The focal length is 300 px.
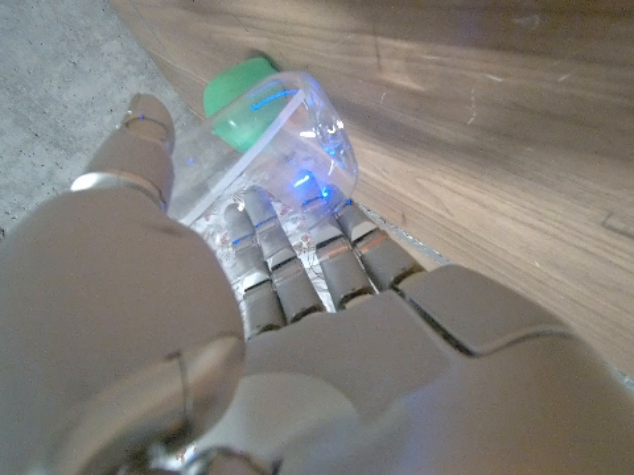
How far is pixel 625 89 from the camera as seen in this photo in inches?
4.07

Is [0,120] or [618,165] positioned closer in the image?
[618,165]

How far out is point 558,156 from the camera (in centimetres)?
13.6

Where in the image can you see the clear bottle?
[281,126]

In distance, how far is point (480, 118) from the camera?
15.1 centimetres

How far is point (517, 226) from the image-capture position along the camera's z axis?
18.5cm

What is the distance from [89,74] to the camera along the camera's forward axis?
66.4 cm

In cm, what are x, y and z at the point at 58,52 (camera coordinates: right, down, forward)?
(-55.6, -36.6, 61.7)

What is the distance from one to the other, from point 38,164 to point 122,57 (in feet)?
1.004

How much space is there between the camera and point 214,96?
0.249 meters

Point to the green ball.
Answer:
(238, 107)

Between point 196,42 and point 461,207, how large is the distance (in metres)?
0.379

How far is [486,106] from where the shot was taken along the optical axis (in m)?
0.144

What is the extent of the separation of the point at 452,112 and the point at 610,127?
64 millimetres

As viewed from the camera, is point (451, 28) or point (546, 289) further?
point (546, 289)

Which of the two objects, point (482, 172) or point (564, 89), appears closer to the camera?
point (564, 89)

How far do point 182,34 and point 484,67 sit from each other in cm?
41.9

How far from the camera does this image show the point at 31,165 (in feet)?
2.185

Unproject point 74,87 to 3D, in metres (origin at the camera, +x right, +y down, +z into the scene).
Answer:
(-0.556, -0.315, 0.657)
